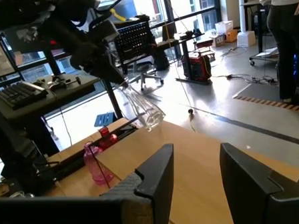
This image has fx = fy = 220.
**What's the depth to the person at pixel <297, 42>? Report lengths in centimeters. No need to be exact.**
177 cm

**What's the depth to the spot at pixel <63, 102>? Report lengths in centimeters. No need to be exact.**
110 cm

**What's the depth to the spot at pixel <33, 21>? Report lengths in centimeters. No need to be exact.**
47 cm

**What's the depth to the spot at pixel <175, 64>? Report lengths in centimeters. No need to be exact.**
430 cm

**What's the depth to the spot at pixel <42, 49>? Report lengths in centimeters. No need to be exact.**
121 cm

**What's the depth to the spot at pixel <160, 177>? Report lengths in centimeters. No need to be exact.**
7 cm

